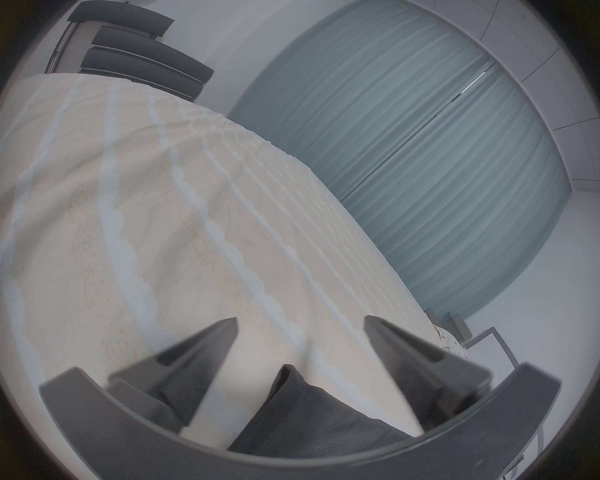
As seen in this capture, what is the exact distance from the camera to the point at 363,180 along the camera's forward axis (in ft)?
3.913

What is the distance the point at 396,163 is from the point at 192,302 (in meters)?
1.409

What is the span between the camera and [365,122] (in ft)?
3.484

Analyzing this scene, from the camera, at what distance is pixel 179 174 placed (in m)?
0.142

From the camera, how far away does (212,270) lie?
0.112m

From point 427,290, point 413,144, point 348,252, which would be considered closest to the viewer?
point 348,252

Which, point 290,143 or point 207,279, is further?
point 290,143

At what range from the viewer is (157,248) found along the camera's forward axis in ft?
0.286

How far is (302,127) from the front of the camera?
4.184 ft

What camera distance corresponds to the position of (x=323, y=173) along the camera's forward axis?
1.308 meters

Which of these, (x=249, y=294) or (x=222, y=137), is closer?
(x=249, y=294)

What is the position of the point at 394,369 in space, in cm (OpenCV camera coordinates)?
(4.8, 6.5, 6.1)

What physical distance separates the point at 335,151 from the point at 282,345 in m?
1.408

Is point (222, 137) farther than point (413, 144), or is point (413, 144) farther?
point (413, 144)

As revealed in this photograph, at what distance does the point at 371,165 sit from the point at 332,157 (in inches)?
12.82

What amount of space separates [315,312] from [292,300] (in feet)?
0.109

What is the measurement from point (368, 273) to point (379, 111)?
4.321 feet

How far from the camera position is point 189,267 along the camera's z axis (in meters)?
0.099

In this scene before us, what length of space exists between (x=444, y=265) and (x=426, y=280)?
0.643ft

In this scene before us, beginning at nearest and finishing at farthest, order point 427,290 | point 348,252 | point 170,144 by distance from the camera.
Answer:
point 170,144 → point 348,252 → point 427,290

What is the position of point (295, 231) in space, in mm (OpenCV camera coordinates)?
(-6, -14, 258)

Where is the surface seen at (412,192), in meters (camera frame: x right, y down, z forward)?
(0.862, -0.361, 1.060)

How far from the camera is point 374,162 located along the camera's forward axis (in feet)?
3.688
